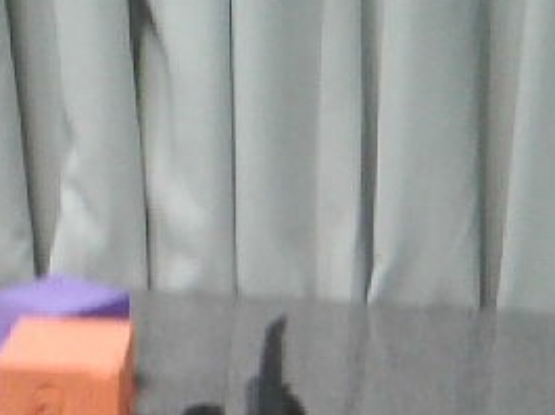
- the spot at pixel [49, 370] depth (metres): 0.469
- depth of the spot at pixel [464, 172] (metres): 0.779
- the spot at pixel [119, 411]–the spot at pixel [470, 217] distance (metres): 0.385
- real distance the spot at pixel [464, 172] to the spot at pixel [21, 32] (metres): 0.353
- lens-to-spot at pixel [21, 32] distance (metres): 0.780
